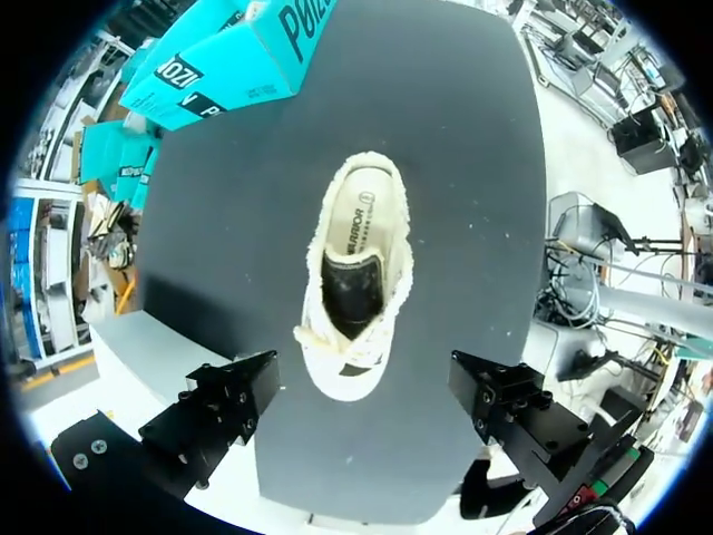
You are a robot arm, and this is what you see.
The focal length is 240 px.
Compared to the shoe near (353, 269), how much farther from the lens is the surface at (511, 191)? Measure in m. 0.051
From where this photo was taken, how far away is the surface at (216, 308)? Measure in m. 0.288
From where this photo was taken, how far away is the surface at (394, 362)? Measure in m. 0.270
